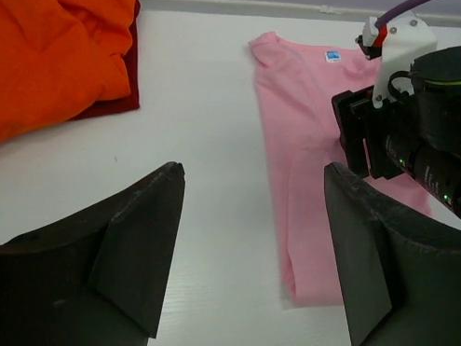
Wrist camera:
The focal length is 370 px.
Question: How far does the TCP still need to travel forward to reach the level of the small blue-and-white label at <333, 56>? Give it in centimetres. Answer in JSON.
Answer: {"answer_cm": 36.1}

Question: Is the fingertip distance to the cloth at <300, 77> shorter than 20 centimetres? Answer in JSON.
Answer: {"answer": false}

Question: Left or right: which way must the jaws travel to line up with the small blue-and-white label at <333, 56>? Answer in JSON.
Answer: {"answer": "right"}

